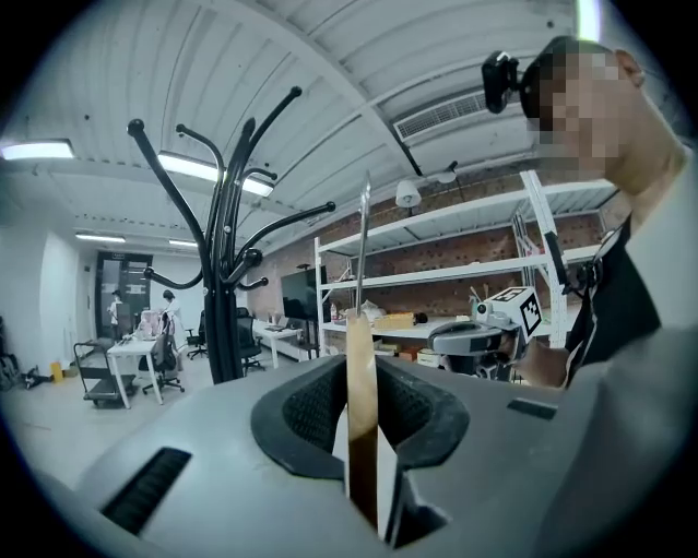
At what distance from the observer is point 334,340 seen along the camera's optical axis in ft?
8.251

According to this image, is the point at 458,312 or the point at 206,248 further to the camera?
the point at 458,312

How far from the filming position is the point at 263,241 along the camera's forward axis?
405.9 centimetres

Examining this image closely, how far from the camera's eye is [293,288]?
2.505 metres

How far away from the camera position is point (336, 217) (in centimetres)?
255.1

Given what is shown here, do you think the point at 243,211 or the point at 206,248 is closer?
the point at 206,248

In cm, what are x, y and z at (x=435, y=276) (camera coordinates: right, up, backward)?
(59.6, 1.5, -106.2)

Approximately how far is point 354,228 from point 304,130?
142.2cm

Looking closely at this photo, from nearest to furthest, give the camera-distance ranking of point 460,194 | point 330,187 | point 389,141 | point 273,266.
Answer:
point 389,141 < point 460,194 < point 330,187 < point 273,266

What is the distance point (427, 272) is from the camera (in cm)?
109.8

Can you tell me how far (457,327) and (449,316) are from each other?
1.551m

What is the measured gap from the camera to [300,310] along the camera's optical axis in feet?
7.822

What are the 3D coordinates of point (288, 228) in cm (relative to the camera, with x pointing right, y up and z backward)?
(-129.2, 108.2, -334.9)

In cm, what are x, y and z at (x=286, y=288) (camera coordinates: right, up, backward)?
(-103.0, -16.3, -262.9)

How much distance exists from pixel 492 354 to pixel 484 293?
1522 mm

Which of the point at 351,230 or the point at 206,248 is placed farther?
the point at 351,230

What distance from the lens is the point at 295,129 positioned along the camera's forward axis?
1202 mm

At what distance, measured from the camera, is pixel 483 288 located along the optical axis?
4.307 ft

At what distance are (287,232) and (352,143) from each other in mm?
2471

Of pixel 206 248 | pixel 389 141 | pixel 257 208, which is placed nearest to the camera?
pixel 206 248

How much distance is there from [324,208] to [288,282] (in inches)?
97.00

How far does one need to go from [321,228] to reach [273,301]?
2186 millimetres

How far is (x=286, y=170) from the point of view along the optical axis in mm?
1732
